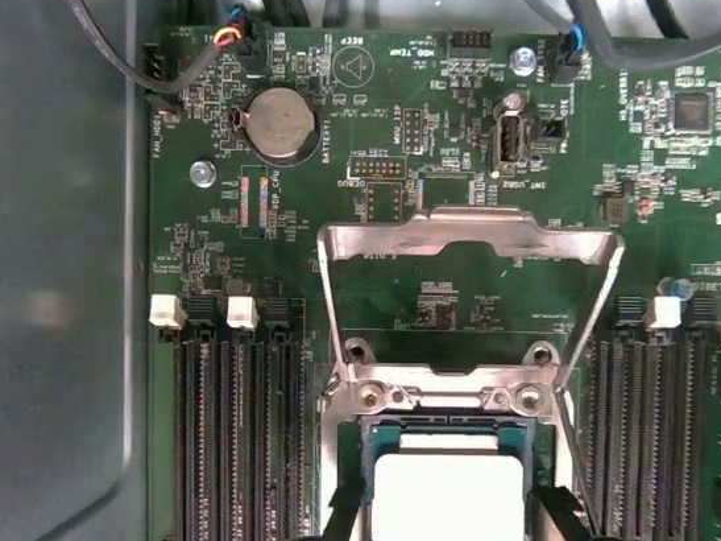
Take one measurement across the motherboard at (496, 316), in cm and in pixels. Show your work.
Actual size ≈ 13.1 cm
Opposite edges: (494, 478), (501, 36)
Apparent size = √((501 − 494)² + (478 − 36)²) = 442 px
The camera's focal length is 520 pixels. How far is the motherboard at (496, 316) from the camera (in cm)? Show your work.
Distance = focal length × actual size ÷ apparent size = 520 × 13.1 ÷ 442 = 15.4 cm
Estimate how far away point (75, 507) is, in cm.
12.9
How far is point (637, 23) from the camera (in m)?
0.167
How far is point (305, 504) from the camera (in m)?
0.158
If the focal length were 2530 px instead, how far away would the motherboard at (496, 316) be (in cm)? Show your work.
Distance = focal length × actual size ÷ apparent size = 2530 × 13.1 ÷ 442 = 75.0 cm
